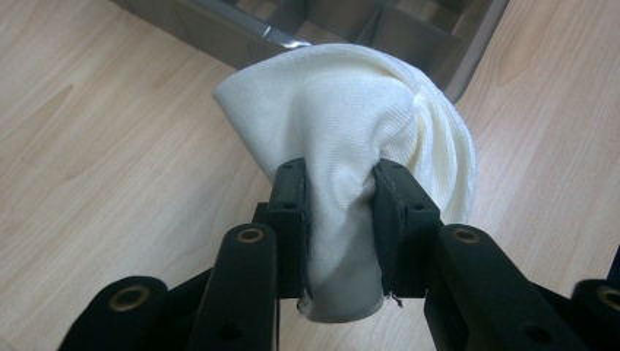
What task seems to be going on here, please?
Picking up or moving a cloth

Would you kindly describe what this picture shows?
A black two-fingered gripper holds a folded white cloth above a light wood-grain surface, with a dark grey compartmented tray at the top.

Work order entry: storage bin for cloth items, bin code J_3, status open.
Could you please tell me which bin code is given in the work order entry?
J_3

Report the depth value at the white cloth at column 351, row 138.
9.9 cm.

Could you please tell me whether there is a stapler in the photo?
No, there is no stapler in view.

